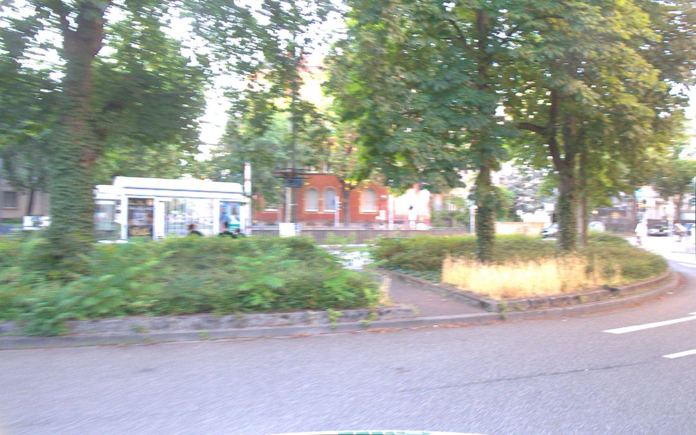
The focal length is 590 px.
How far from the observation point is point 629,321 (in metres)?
9.43

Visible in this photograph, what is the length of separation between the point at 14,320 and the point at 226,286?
2.71 meters

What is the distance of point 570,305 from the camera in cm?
1052

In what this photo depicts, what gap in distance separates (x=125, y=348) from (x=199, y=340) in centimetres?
90

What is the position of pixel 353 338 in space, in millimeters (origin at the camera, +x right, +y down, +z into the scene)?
(5, 1592, 7892)

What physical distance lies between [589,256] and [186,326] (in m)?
12.6

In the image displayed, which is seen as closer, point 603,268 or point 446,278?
point 446,278

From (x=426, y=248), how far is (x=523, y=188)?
56.0m

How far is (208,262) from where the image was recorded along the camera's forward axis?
967 centimetres

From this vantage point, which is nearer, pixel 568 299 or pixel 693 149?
pixel 568 299

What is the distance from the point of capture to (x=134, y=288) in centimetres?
792

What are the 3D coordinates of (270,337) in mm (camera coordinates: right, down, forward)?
(-1119, 1574, 7826)

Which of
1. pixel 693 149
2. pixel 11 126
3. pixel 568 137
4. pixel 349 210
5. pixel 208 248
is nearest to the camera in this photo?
pixel 11 126

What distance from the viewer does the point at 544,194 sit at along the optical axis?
2072cm

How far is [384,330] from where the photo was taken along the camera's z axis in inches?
336

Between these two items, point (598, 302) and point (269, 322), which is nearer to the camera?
point (269, 322)

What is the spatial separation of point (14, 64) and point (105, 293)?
4717 millimetres

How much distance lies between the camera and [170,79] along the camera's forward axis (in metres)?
14.0

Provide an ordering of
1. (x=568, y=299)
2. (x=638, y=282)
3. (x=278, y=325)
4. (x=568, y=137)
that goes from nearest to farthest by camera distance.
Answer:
(x=278, y=325), (x=568, y=299), (x=638, y=282), (x=568, y=137)

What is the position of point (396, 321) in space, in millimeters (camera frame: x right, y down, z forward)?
(633, 1524, 8717)

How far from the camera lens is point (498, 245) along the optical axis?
55.3 feet

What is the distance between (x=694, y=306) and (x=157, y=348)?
9852mm

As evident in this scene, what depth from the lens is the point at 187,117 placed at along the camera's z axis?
1256 centimetres
